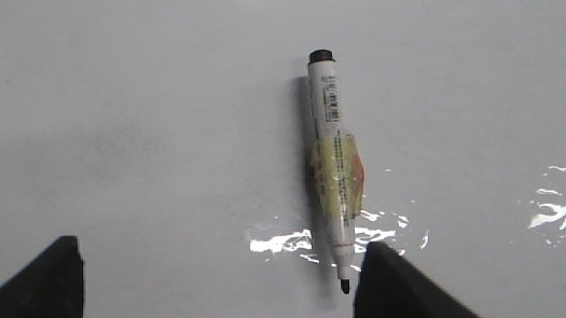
How far must the jaws travel forward to reach the level of the white marker?
(A) 362 mm (B) 155 mm (C) 552 mm (D) 237 mm
Answer: (B) 155 mm
Left or right of the claw is the white marker?
(A) left (B) right
Answer: (B) right
